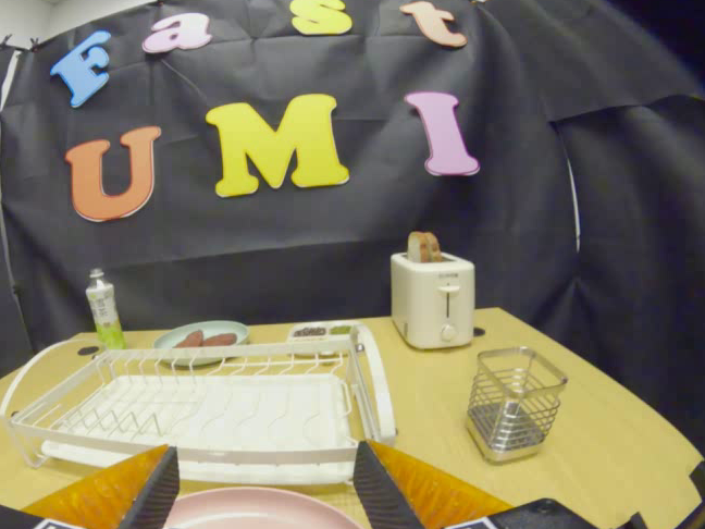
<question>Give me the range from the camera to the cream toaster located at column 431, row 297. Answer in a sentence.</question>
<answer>The estimated depth of the cream toaster located at column 431, row 297 from the camera is 58.4 centimeters.</answer>
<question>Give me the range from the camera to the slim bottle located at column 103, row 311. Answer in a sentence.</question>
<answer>The estimated depth of the slim bottle located at column 103, row 311 from the camera is 55.9 centimeters.</answer>
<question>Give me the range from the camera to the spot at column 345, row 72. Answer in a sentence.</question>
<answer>The estimated depth of the spot at column 345, row 72 from the camera is 86.2 centimeters.</answer>
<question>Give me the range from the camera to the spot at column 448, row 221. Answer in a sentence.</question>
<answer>The estimated depth of the spot at column 448, row 221 from the camera is 92.5 centimeters.</answer>
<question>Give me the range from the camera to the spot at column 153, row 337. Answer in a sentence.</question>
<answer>The estimated depth of the spot at column 153, row 337 from the camera is 74.2 centimeters.</answer>
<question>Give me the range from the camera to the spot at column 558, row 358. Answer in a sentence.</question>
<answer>The estimated depth of the spot at column 558, row 358 from the camera is 51.6 centimeters.</answer>
